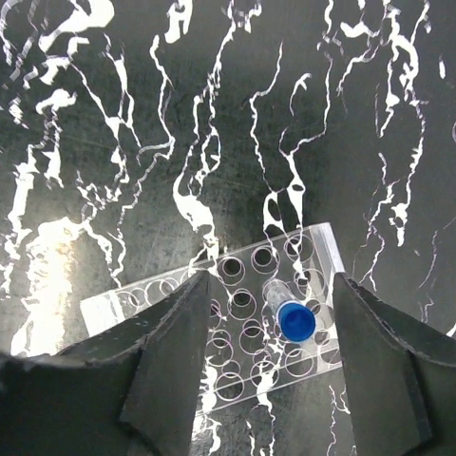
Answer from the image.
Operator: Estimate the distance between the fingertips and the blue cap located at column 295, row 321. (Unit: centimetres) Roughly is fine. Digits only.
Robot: 2
